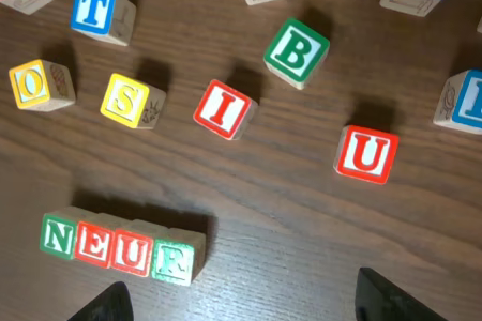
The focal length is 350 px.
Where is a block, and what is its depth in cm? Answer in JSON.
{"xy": [296, 54], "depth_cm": 21.0}
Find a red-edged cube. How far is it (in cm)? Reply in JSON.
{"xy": [367, 147], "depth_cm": 20.6}
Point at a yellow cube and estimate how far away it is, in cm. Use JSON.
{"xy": [134, 100], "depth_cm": 23.5}
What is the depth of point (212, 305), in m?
0.272
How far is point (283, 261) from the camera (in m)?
0.256
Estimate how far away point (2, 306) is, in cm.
31.7
